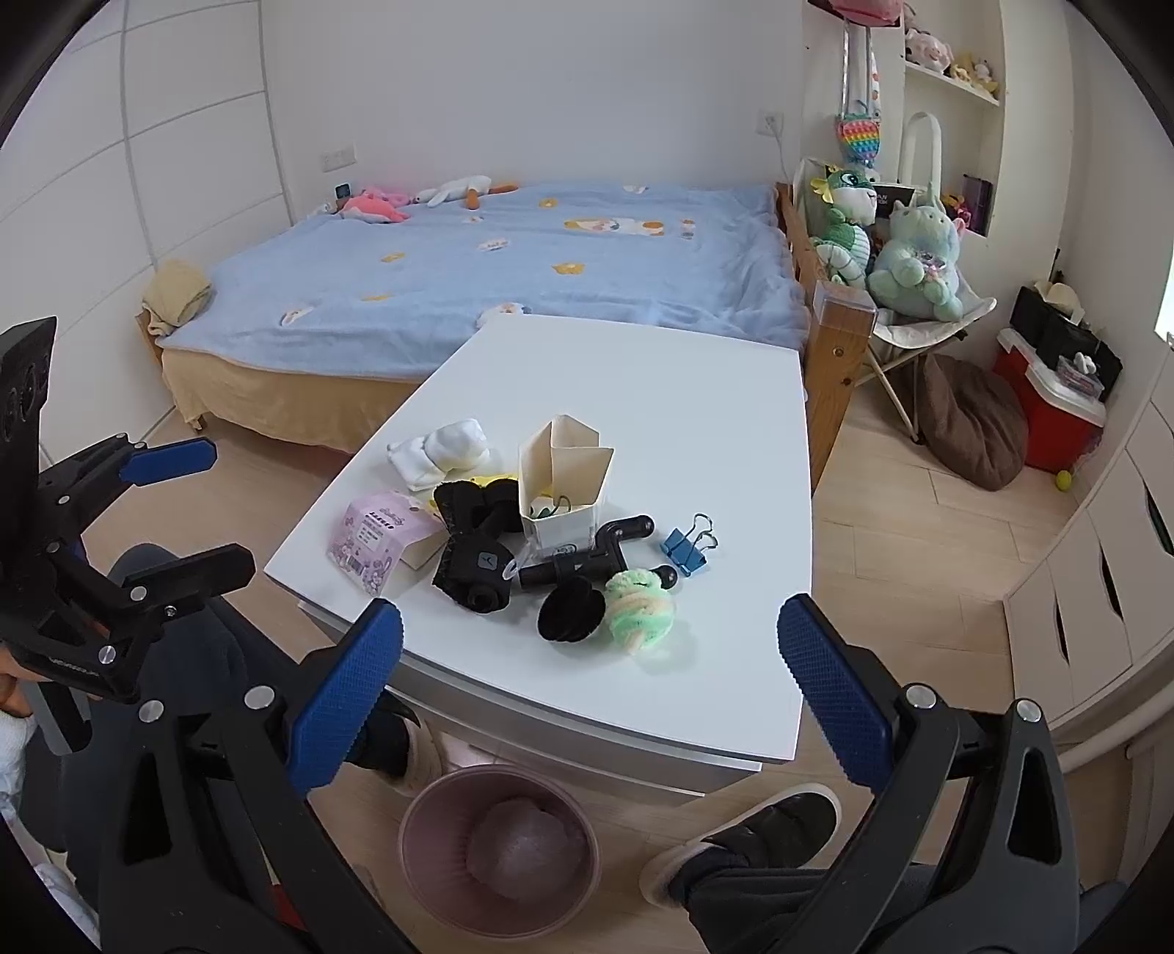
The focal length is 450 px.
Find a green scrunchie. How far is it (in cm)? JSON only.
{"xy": [640, 610], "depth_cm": 19.3}
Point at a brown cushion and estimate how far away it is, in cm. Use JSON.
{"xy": [968, 422], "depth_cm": 92.2}
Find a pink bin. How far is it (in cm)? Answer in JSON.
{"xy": [498, 852], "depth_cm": 44.2}
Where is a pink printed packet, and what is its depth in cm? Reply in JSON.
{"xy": [378, 539], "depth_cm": 25.0}
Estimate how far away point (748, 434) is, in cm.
33.0
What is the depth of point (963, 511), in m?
0.836
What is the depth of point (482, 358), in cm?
43.1
